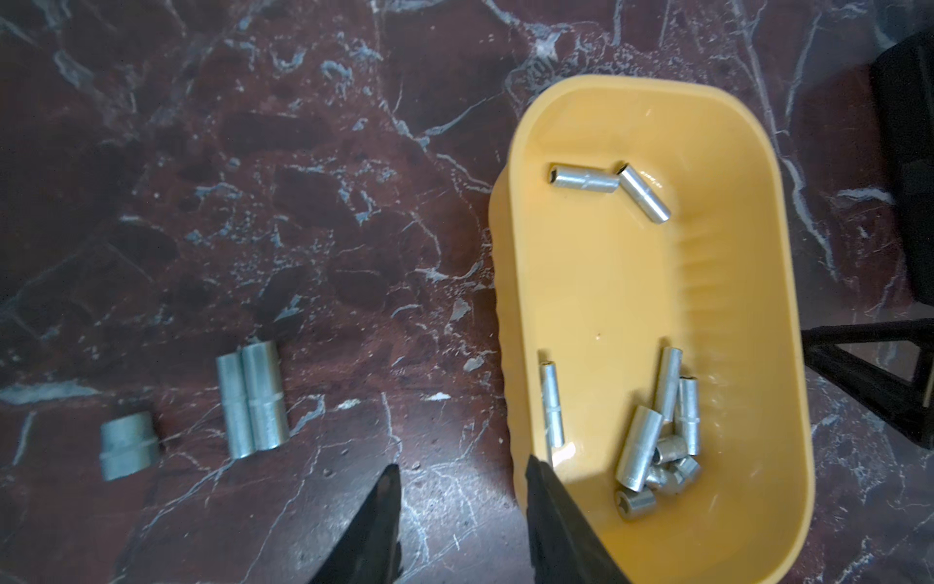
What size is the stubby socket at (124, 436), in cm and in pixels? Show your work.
Physical span ≈ 2.3 cm
Endpoints: (119, 418), (134, 472)
Span in the image = √((134 - 119)² + (472 - 418)²) = 56 px
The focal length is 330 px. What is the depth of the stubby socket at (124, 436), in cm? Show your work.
Distance from the camera = focal length · physical span / span in the image = 330 · 2.3 / 56 = 13.6 cm
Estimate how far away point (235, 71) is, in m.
0.172
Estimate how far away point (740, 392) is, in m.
0.203
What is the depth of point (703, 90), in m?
0.169
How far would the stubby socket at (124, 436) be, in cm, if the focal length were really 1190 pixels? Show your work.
Distance from the camera = focal length · physical span / span in the image = 1190 · 2.3 / 56 = 48.9 cm
